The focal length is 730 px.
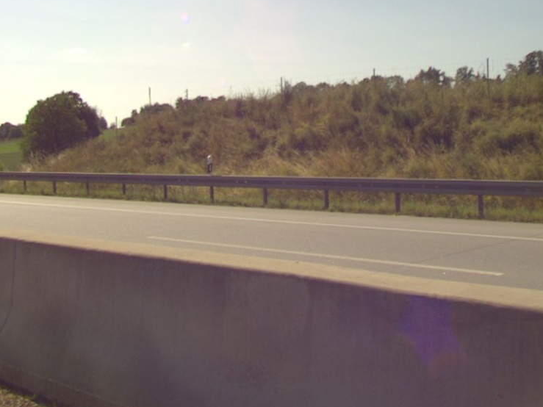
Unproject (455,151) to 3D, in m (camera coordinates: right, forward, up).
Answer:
(5.38, 21.45, 1.49)

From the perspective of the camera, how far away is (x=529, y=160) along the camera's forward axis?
63.5ft

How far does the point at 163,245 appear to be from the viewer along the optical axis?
10875 mm

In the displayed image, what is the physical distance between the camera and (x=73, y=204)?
2139 centimetres

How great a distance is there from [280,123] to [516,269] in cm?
1992

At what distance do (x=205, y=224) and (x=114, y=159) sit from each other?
18.4 meters

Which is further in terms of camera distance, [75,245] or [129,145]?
[129,145]

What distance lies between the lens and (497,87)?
2324cm

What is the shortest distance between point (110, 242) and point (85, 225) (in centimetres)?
331

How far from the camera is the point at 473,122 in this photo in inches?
893

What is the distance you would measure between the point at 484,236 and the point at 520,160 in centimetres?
865

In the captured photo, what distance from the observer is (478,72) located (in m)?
23.5

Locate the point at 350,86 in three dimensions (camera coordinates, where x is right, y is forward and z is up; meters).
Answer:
(2.98, 27.70, 4.35)

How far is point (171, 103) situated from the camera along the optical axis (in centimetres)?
3335

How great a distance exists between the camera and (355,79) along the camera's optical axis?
26.8 meters

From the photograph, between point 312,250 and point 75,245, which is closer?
point 312,250

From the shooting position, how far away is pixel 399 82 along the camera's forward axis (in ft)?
86.5

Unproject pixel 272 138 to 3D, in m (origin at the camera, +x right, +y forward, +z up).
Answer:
(0.05, 26.85, 2.34)

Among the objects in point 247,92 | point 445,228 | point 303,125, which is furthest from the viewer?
point 247,92

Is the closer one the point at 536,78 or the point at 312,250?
the point at 312,250

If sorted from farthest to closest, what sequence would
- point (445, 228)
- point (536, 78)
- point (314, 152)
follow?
point (314, 152)
point (536, 78)
point (445, 228)

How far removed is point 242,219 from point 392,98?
1187 cm

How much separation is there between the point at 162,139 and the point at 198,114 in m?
2.11
